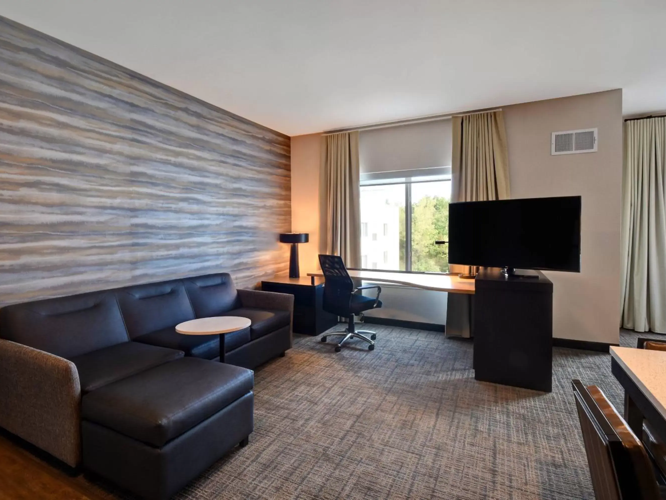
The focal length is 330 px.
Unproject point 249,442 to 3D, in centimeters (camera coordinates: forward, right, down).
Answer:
(212, -53, 122)

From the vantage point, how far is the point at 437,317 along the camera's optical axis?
4332mm

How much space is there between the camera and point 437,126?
4.16 metres

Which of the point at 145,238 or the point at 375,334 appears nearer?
the point at 145,238

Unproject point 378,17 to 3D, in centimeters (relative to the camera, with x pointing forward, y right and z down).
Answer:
(219, 31, -155)

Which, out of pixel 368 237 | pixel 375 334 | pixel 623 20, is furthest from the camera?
pixel 368 237

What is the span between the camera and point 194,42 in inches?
98.2

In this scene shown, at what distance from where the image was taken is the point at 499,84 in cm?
317

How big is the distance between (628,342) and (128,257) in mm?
5339

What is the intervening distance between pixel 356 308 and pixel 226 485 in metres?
2.16

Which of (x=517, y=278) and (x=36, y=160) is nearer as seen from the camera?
(x=36, y=160)

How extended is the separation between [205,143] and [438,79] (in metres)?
2.50

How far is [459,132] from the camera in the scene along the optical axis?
12.9ft

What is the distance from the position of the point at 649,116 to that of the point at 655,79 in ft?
3.97

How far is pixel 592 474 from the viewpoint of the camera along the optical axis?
3.38ft

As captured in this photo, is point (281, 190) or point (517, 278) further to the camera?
point (281, 190)

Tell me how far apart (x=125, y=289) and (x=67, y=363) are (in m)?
1.11

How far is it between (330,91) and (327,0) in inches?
52.6

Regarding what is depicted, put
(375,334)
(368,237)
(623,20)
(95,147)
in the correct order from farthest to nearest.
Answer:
(368,237)
(375,334)
(95,147)
(623,20)

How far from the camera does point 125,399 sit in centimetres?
174

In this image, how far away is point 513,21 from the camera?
86.8 inches

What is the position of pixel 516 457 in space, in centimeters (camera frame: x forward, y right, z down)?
(190, 108, 122)

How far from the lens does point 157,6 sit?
2.11 metres
